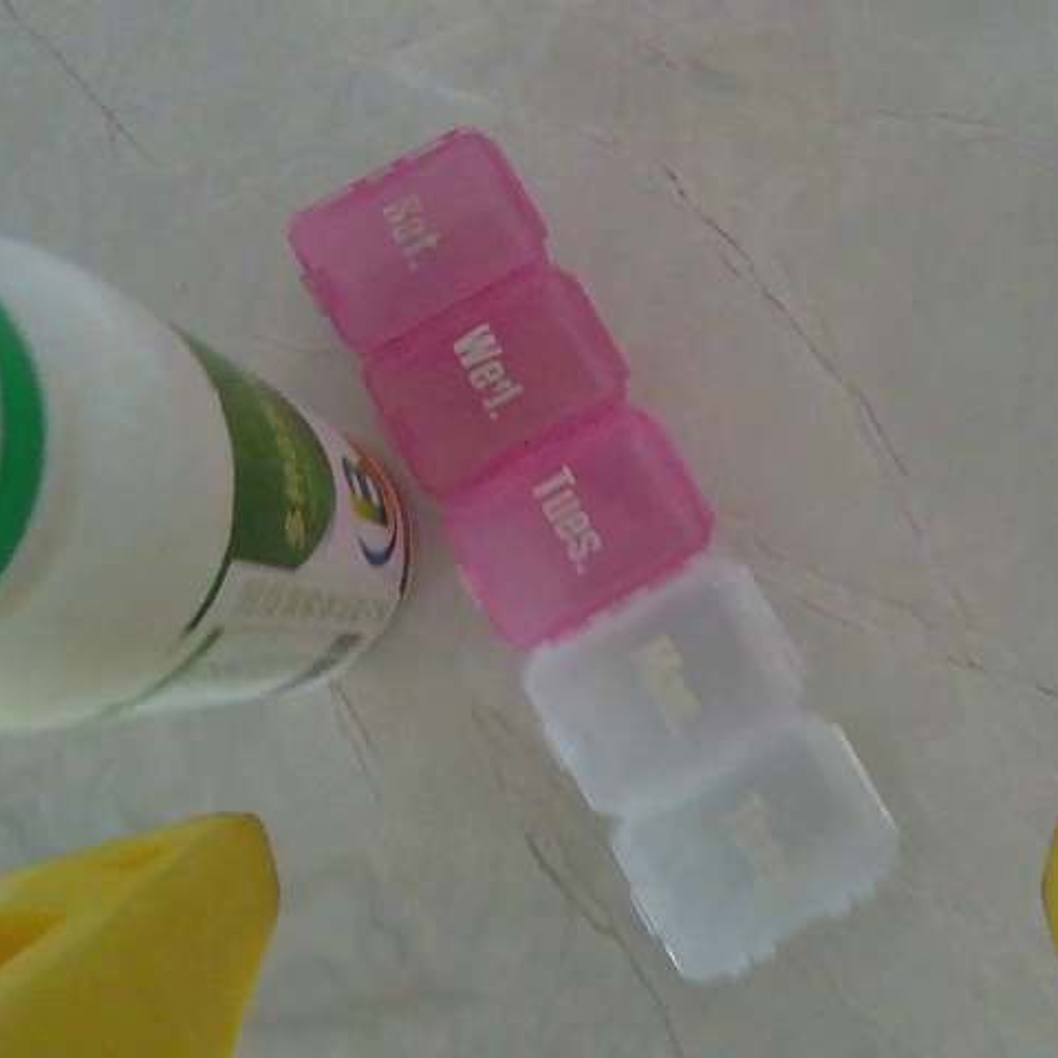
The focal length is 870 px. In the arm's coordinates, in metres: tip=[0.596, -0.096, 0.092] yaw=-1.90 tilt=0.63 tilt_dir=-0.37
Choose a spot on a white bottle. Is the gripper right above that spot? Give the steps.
White bottle: at (177, 541)
Where the gripper would land: (650, 804)
Error right in the picture: about -0.049 m
Error up in the picture: about 0.032 m
Picture right, in the arm's axes = (cos(yaw), sin(yaw)) = (cos(-1.90), sin(-1.90)) = (-0.323, -0.946)
Picture up, in the arm's axes = (-sin(yaw), cos(yaw)) = (0.946, -0.323)
Move = error right * picture right + error up * picture up = -0.049 * (-0.323, -0.946) + 0.032 * (0.946, -0.323) = (0.046, 0.036) m
New position = tip + move = (0.596, -0.096) + (0.046, 0.036) = (0.642, -0.060) m
Distance to move = sqrt(0.046^2 + 0.036^2) = 0.058 m
Lined up (within 0.02 m)? 0.058 >= 0.02, so no
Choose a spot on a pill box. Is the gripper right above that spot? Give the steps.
Pill box: at (441, 221)
Where the gripper would land: (650, 804)
Error right in the picture: about -0.036 m
Error up in the picture: about 0.096 m
Picture right, in the arm's axes = (cos(yaw), sin(yaw)) = (cos(-1.90), sin(-1.90)) = (-0.323, -0.946)
Picture up, in the arm's axes = (-sin(yaw), cos(yaw)) = (0.946, -0.323)
Move = error right * picture right + error up * picture up = -0.036 * (-0.323, -0.946) + 0.096 * (0.946, -0.323) = (0.102, 0.003) m
New position = tip + move = (0.596, -0.096) + (0.102, 0.003) = (0.698, -0.093) m
Distance to move = sqrt(0.102^2 + 0.003^2) = 0.102 m
Lined up (within 0.02 m)? 0.102 >= 0.02, so no
